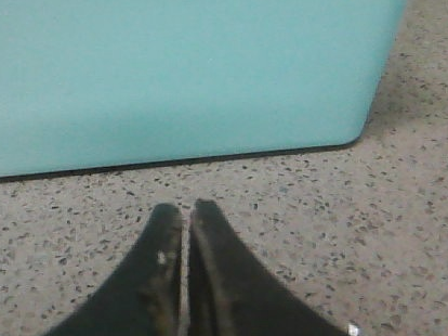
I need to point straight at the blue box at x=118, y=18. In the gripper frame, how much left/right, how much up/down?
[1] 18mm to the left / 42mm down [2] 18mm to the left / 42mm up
[2]
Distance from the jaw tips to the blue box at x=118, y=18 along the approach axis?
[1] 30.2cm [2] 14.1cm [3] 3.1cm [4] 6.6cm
[4]
